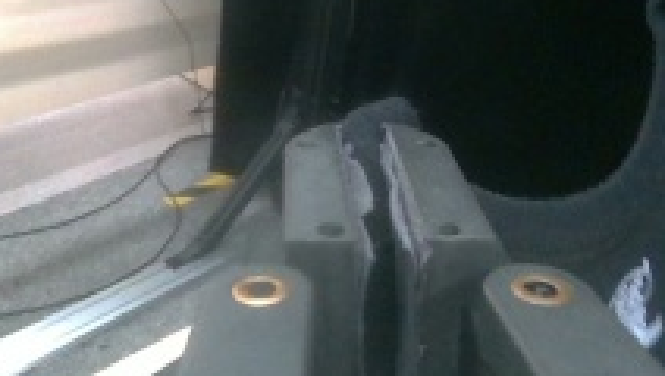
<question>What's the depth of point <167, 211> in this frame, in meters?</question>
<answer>Around 1.689 m.</answer>
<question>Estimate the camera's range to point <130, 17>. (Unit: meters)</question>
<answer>Around 1.564 m.</answer>
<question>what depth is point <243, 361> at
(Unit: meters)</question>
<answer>Around 0.062 m.</answer>
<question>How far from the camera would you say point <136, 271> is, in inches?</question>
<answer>Around 59.0 in.</answer>
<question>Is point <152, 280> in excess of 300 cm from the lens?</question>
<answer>Nope.</answer>
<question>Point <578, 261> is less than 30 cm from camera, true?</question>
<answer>Yep.</answer>
